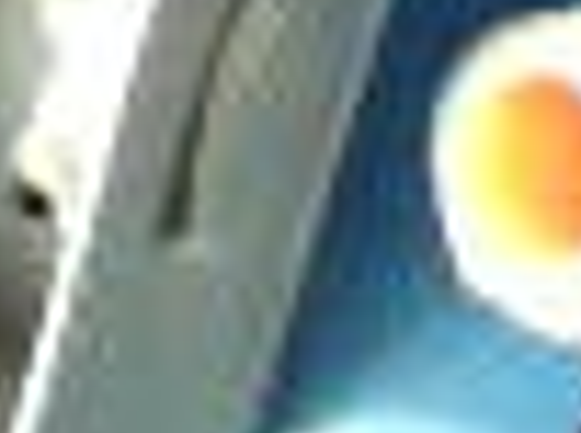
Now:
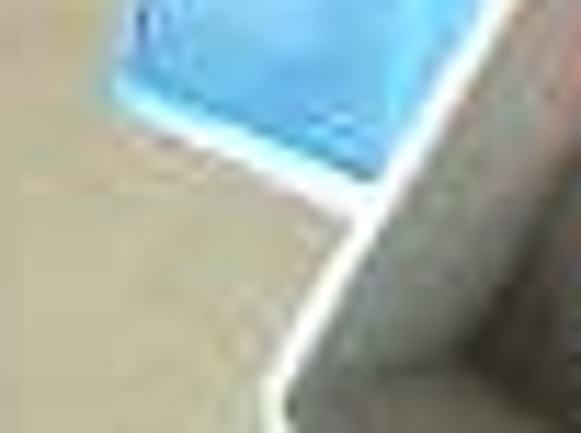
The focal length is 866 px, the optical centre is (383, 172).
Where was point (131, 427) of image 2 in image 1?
out of view
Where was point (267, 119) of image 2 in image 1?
out of view
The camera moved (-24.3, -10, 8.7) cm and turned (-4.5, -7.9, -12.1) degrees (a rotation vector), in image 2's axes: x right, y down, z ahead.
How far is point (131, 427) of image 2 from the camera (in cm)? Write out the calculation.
In image 1: out of view, so can't triangulate
Depth ≈ 146.7 cm
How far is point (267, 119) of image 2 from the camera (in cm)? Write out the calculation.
In image 1: out of view, so can't triangulate
Depth ≈ 84.6 cm
